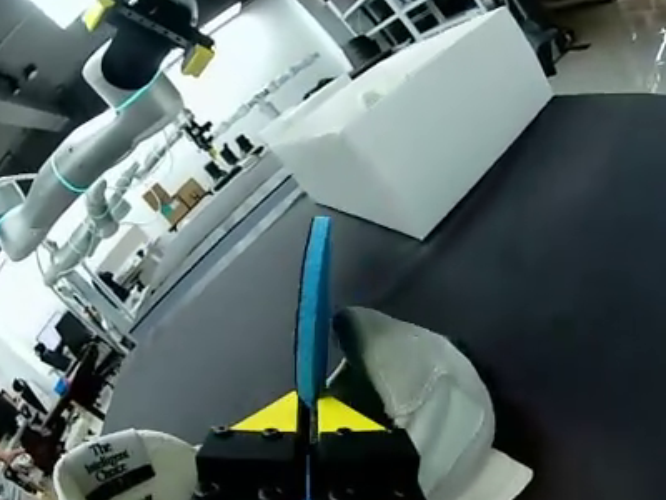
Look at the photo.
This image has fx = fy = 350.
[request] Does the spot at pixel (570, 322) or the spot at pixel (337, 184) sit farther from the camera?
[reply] The spot at pixel (337, 184)
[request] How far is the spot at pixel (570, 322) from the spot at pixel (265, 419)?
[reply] 18.8 cm
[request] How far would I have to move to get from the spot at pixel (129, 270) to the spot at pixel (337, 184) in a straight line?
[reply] 432.1 cm
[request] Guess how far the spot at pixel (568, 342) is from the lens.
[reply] 16.9 cm
